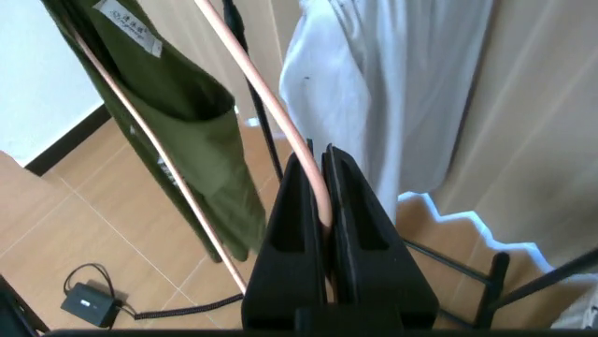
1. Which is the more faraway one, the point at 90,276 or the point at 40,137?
the point at 40,137
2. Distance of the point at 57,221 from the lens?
1.42m
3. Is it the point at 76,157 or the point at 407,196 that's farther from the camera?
the point at 76,157
